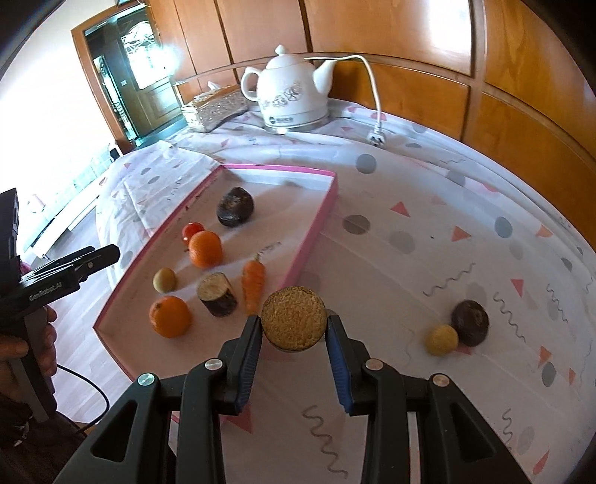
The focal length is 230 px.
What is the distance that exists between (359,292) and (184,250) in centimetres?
21.1

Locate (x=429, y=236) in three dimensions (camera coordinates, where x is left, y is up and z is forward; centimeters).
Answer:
(-15.6, 2.6, 22.7)

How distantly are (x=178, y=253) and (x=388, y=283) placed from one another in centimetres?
24.3

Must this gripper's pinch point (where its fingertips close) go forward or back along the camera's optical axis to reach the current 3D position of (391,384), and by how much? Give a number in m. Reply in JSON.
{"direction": "back", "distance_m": 0.067}

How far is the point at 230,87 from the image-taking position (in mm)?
518

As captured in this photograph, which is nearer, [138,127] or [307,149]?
[307,149]

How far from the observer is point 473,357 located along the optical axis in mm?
146

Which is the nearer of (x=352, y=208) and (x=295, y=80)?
(x=352, y=208)

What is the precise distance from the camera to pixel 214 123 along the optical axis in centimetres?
54.8

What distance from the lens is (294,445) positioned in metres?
0.132

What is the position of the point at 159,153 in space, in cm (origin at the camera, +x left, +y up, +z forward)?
(39.2, 31.4, 54.1)

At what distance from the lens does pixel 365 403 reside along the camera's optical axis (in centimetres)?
6.1

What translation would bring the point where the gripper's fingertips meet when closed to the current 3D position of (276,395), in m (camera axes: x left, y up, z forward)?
(0.014, -0.071, 0.029)

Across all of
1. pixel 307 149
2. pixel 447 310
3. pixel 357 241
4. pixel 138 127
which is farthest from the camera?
pixel 138 127

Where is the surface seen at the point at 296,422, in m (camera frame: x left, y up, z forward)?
(-0.003, -0.125, 0.143)

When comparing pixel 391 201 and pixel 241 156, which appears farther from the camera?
pixel 241 156

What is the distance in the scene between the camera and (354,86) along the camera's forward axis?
1.274 ft

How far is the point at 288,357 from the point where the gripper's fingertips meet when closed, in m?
0.064

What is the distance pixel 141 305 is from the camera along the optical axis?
0.740 feet

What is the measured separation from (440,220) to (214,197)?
314 millimetres

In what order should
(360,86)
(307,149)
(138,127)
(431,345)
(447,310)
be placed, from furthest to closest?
(138,127) → (360,86) → (307,149) → (447,310) → (431,345)

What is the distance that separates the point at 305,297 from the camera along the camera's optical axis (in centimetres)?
12.0

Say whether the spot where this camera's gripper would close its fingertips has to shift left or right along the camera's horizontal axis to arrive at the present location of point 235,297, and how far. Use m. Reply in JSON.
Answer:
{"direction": "left", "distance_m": 0.055}

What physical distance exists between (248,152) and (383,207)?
0.271m

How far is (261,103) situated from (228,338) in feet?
1.490

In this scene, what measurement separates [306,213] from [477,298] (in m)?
0.218

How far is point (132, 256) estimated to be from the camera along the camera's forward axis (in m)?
0.283
